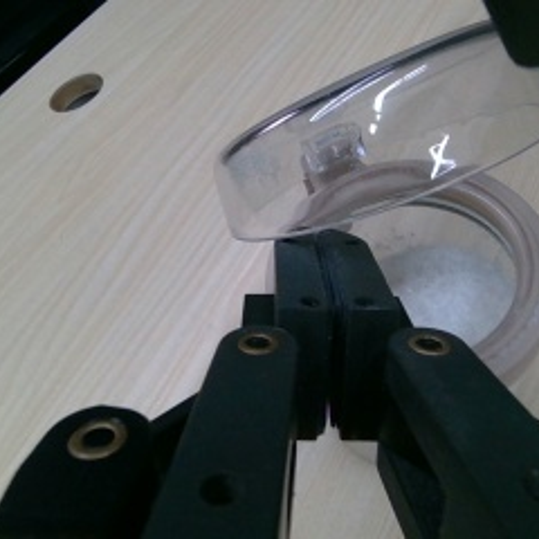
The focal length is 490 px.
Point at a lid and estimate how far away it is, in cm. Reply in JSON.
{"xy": [439, 111], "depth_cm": 9.0}
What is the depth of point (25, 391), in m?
0.256
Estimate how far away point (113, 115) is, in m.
0.377
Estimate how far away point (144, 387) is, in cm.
24.0
